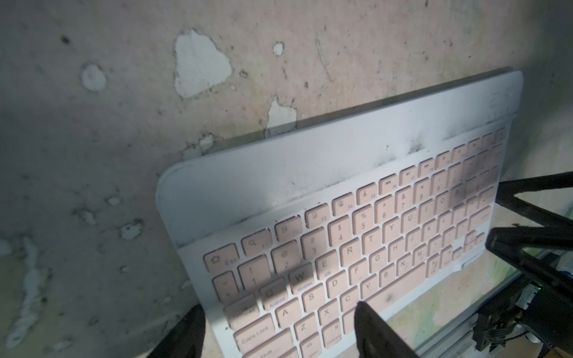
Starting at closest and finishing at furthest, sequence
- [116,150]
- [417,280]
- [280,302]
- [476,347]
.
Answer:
[116,150]
[280,302]
[417,280]
[476,347]

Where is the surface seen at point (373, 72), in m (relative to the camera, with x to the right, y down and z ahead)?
(0.044, -0.051, 0.096)

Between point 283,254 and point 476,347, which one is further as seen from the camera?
point 476,347

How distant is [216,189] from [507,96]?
20.8 centimetres

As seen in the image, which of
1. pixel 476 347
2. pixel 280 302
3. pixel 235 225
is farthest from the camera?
pixel 476 347

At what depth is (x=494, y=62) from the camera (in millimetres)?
132

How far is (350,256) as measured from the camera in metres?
0.12

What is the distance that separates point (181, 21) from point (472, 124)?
177mm

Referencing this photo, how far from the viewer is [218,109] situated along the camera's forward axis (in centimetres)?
7.4

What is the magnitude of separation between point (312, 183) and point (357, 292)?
83mm

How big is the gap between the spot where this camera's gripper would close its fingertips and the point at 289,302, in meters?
0.02

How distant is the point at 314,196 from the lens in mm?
99

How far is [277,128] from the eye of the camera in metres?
0.09

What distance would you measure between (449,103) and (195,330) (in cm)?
17.4

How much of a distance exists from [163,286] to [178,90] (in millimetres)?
71

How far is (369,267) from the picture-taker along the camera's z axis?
130 millimetres

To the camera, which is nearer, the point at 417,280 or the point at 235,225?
the point at 235,225

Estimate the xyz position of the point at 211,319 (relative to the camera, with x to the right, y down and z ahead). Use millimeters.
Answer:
(-33, 58, 93)

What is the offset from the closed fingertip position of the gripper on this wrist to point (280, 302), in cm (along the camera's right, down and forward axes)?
(-0.1, 0.7, 1.2)

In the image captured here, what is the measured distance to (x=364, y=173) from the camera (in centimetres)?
10.8

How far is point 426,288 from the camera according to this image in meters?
0.17

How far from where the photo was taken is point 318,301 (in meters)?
0.12

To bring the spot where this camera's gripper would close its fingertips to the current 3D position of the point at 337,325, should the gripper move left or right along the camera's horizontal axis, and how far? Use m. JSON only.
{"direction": "right", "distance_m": 0.036}

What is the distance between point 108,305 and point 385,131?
14.3 cm

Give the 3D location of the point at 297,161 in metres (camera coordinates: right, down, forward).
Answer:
(0.007, -0.011, 0.092)

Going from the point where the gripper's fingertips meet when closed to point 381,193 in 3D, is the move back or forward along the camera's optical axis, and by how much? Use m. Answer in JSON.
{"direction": "forward", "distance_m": 0.022}

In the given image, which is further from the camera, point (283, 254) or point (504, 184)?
point (504, 184)
